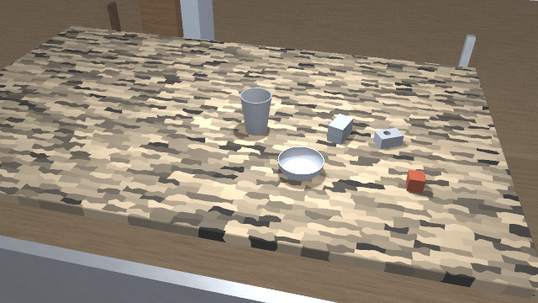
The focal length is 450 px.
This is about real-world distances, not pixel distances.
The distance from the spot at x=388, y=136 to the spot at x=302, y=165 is 24.7 centimeters.
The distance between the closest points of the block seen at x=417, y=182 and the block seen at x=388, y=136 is 13.3 centimeters.
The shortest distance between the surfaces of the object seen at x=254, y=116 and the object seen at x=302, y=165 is 12.1 centimeters.
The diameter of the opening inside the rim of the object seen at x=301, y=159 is 10.8 centimeters.
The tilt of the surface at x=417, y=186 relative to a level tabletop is 90 degrees.
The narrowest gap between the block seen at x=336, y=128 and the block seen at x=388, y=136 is 6.5 centimeters.
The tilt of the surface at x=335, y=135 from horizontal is 90 degrees.
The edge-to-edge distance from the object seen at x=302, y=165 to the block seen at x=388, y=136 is 17.8 centimeters.
